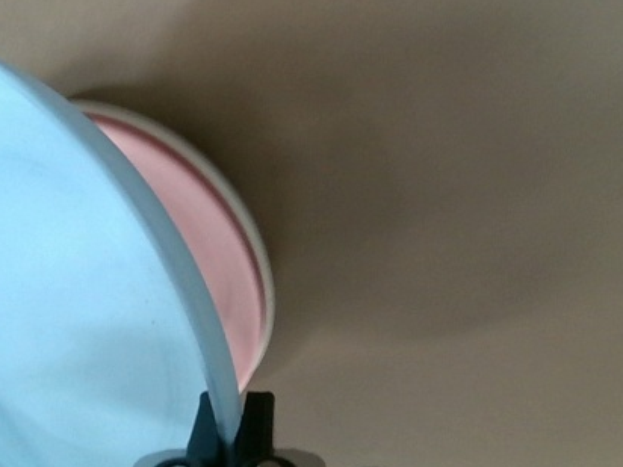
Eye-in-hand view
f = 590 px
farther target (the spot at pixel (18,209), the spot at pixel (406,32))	the spot at pixel (406,32)
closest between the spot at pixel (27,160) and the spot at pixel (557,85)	the spot at pixel (27,160)
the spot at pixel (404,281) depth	304 mm
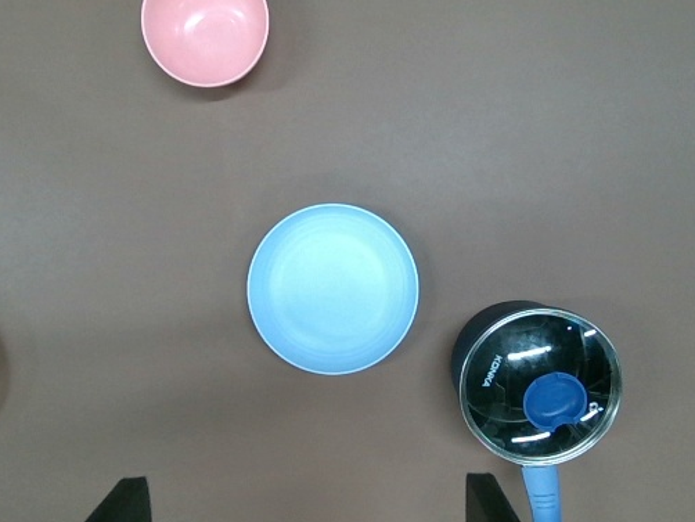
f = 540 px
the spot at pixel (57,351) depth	657 mm
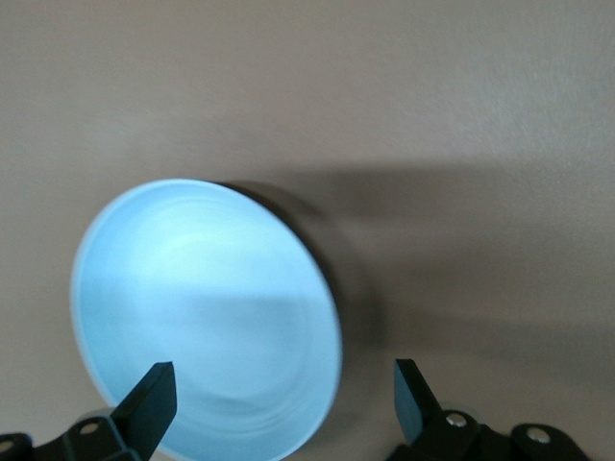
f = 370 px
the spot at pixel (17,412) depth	366 mm
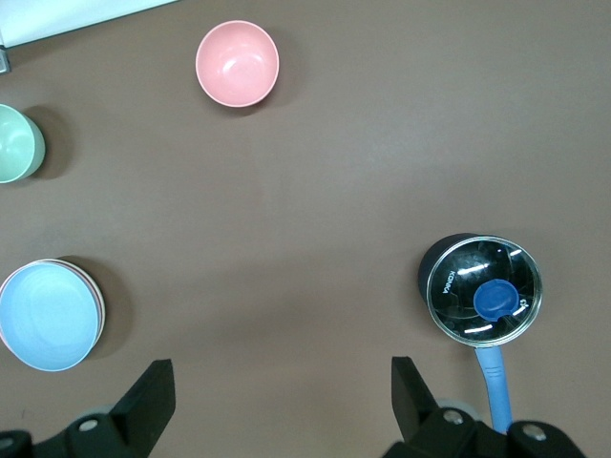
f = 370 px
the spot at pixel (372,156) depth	636 mm
